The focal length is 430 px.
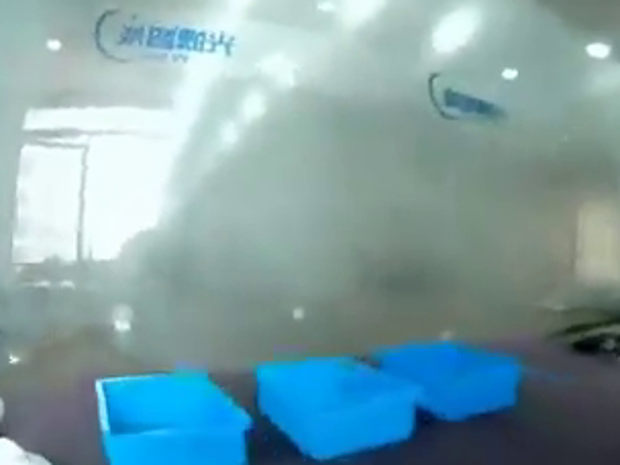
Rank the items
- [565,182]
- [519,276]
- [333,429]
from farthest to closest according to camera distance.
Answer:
[565,182] > [519,276] > [333,429]

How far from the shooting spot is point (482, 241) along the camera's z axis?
905mm

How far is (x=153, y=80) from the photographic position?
63.4cm

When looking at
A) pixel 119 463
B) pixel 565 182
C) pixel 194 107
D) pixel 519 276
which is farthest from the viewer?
pixel 565 182

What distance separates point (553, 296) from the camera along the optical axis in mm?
1019

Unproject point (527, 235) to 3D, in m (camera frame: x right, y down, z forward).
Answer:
(0.529, -0.005, 0.972)

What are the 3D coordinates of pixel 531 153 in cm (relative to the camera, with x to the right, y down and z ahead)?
(54.4, -21.8, 98.4)

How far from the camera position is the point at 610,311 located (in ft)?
3.81

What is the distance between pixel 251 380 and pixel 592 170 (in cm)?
114.8

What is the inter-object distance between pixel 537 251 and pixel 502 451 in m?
0.79

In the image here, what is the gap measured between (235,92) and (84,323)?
0.42m

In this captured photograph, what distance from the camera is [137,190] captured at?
2.054 feet

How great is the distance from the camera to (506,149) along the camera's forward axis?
944 mm

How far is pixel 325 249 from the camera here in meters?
0.75

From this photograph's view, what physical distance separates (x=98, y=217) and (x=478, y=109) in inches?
31.27

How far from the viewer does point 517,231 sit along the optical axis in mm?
954

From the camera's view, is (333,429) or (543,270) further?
(543,270)

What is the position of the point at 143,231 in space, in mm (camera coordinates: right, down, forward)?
(-256, -10, 629)

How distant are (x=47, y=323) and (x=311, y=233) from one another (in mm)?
460

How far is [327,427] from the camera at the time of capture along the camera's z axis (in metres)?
0.34

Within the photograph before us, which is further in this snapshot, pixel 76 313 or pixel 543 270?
pixel 543 270

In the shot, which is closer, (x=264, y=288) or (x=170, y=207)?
(x=170, y=207)

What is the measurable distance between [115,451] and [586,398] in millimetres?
520
